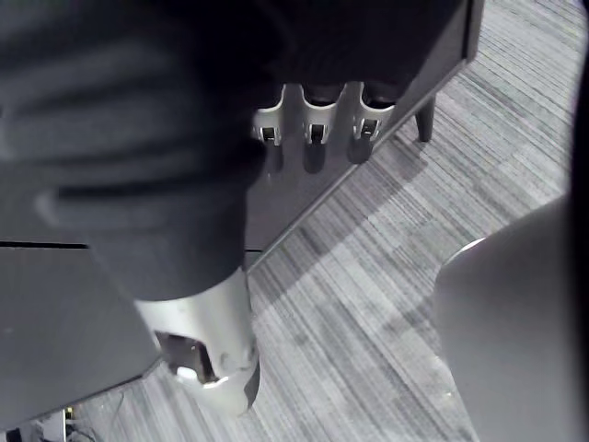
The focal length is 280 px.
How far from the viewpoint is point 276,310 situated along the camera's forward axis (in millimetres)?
766

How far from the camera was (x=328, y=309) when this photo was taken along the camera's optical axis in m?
0.69

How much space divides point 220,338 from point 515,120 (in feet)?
2.37

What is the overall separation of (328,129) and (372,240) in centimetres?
56.6

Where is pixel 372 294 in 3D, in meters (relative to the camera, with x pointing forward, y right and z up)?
(0.641, 0.199, -0.145)

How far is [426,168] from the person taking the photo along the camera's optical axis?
2.029ft

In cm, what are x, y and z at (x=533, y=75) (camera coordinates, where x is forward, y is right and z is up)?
(54.3, 49.6, 31.2)

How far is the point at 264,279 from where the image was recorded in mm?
801

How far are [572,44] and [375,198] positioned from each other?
1.556 ft

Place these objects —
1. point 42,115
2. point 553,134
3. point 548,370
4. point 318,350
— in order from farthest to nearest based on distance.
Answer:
1. point 318,350
2. point 553,134
3. point 548,370
4. point 42,115

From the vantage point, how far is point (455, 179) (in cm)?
58.8

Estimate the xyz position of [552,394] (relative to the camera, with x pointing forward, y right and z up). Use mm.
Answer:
(156, 155, -95)

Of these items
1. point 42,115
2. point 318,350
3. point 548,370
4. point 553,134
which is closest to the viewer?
point 42,115

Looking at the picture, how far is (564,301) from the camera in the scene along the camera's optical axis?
0.505 ft

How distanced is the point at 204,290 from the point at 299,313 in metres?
0.70

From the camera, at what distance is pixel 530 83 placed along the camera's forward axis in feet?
1.78

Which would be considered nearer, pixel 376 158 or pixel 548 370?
pixel 548 370

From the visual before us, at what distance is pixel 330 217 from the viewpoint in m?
0.72

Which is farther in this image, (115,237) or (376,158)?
(376,158)

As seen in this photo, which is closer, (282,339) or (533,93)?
(533,93)

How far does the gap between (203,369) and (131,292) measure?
27 millimetres

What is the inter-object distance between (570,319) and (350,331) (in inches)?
21.23

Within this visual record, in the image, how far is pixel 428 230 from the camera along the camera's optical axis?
0.60m
